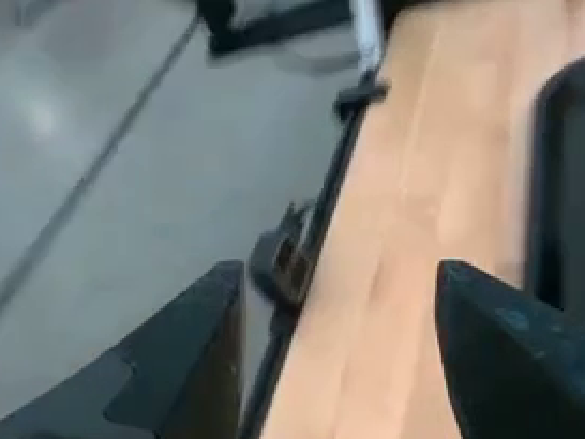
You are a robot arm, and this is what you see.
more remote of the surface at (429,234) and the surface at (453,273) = surface at (429,234)
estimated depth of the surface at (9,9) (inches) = 200.7
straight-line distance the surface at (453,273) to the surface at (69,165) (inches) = 124.9
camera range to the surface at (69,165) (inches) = 121.8
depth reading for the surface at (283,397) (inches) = 20.2
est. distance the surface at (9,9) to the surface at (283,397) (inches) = 210.0
